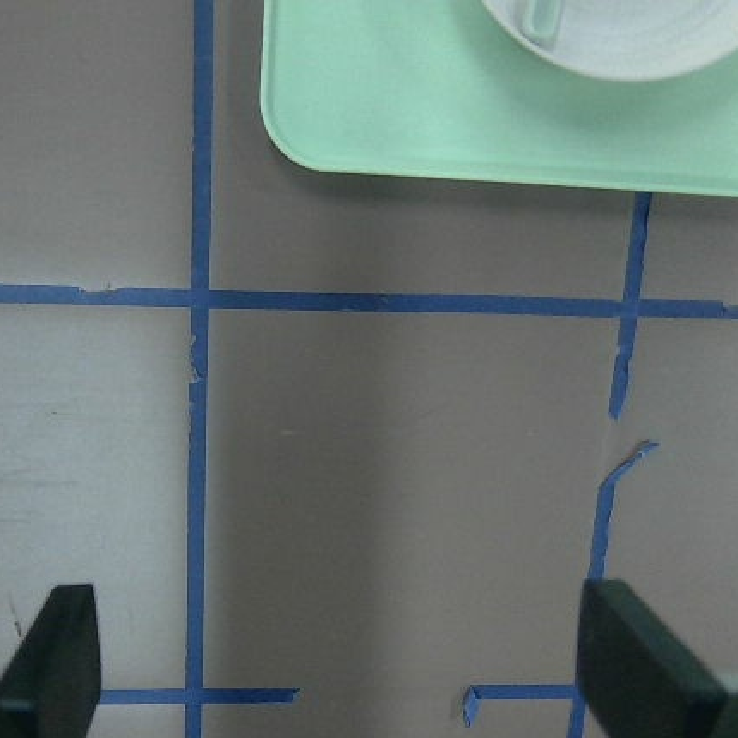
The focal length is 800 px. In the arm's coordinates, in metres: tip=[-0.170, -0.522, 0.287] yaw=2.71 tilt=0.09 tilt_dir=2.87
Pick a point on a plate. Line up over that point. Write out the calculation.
Plate: pixel (610, 38)
Where the gripper would land: (266, 381)
Error right in the picture ≈ 0.177 m
Error up in the picture ≈ 0.173 m
Picture right, in the arm's axes = (cos(yaw), sin(yaw)) = (cos(2.71), sin(2.71)) = (-0.908, 0.418)
Picture up, in the arm's axes = (-sin(yaw), cos(yaw)) = (-0.418, -0.908)
Move = error right × picture right + error up × picture up = 0.177 × (-0.908, 0.418) + 0.173 × (-0.418, -0.908) = (-0.233, -0.083) m
Goal = tip + move = (-0.170, -0.522) + (-0.233, -0.083) = (-0.403, -0.605) m
Length of the move = √((-0.233)² + (-0.083)²) = 0.247 m
Lined up already (within 0.02 m)? 0.247 ≥ 0.02, so no
